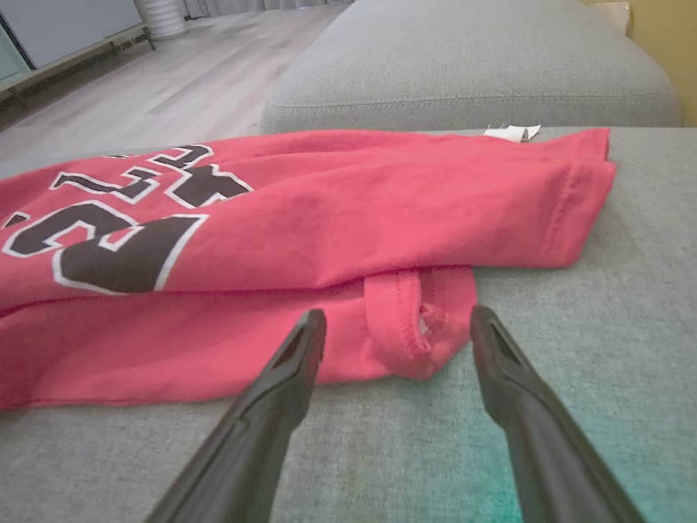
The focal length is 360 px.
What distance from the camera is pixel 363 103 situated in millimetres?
466

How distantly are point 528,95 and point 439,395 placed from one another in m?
0.428

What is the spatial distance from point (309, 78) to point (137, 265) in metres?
0.452

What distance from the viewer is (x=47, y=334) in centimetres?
13.5

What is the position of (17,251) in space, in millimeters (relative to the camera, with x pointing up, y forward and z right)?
(3, 147, -125)

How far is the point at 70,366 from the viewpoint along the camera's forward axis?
0.137m

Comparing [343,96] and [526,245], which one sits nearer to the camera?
[526,245]

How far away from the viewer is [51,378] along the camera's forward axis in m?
0.136

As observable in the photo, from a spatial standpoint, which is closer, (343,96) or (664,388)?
(664,388)

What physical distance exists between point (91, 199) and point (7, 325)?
7.3cm

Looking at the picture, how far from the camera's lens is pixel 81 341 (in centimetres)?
13.9

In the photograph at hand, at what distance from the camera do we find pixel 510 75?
426 millimetres

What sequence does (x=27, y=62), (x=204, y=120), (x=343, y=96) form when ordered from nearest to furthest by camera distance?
(x=343, y=96), (x=204, y=120), (x=27, y=62)

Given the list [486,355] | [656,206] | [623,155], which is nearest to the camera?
[486,355]

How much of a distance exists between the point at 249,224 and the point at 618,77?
19.45 inches

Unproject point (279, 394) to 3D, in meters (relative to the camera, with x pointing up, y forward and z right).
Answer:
(-0.030, 0.080, -0.015)

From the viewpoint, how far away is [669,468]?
0.083 m

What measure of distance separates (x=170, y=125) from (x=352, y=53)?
1.213m

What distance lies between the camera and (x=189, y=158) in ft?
0.692

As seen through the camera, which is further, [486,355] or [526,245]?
[526,245]

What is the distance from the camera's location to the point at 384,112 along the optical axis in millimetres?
460

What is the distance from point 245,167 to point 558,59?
17.25 inches

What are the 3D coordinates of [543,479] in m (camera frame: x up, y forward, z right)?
(-0.038, 0.055, 0.034)
